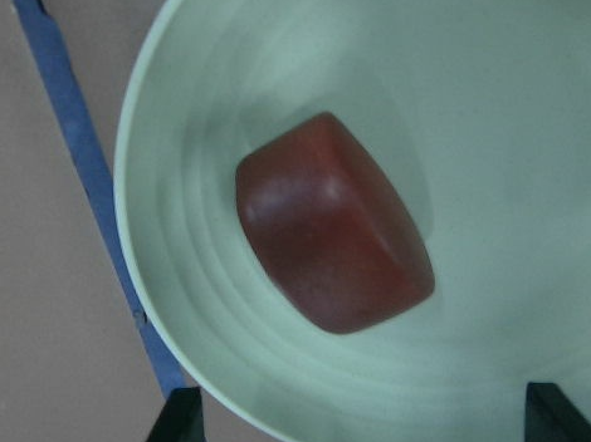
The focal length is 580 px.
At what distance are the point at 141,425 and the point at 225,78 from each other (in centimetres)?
15.0

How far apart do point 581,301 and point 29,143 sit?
0.611 ft

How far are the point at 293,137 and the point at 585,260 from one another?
110 mm

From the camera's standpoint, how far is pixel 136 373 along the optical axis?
0.224 metres

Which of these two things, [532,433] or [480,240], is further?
[480,240]

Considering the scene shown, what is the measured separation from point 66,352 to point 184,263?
0.074m

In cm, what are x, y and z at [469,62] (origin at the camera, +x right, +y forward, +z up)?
(4.9, 16.0, 4.4)

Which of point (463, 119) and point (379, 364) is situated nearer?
point (463, 119)

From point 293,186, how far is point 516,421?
0.132 m

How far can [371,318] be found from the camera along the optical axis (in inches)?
6.43

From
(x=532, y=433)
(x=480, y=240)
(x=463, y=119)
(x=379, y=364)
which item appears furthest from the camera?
(x=379, y=364)

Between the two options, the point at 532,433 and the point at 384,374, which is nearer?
the point at 532,433

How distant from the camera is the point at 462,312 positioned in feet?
0.664

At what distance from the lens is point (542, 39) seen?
6.15 inches

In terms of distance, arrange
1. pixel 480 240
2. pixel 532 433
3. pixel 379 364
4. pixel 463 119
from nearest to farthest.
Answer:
1. pixel 532 433
2. pixel 463 119
3. pixel 480 240
4. pixel 379 364

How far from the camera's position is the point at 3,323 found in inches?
8.38

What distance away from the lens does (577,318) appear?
0.200m

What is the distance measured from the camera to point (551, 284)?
0.642ft

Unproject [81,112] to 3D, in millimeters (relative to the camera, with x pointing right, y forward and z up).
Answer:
(-63, 173, 32)

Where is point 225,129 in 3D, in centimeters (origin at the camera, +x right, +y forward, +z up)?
(-2.0, 16.8, 2.6)

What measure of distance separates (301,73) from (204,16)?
32 mm

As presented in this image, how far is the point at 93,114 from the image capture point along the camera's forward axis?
6.82 inches

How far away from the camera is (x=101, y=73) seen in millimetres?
167
